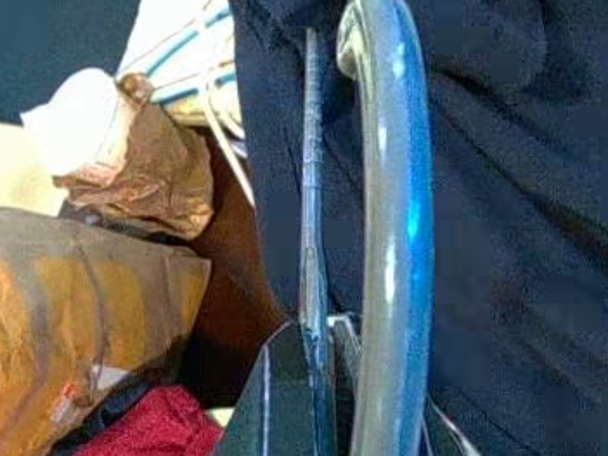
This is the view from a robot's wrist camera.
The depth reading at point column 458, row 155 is 25 cm.
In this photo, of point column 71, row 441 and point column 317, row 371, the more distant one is point column 71, row 441.
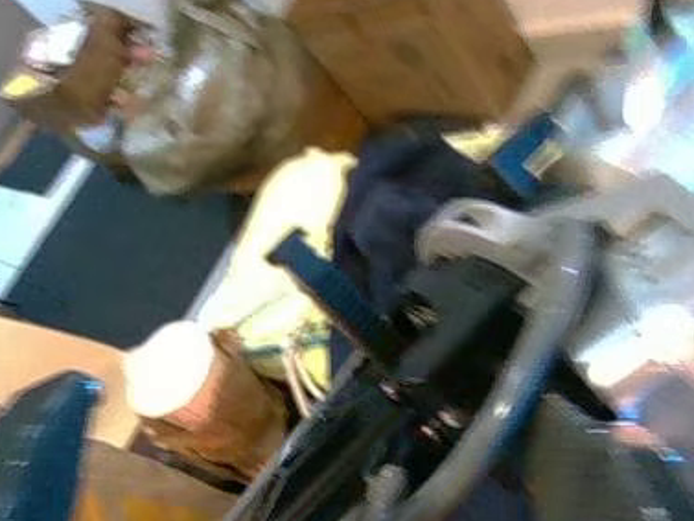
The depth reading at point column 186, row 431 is 67 cm.
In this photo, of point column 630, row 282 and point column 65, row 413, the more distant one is point column 630, row 282.
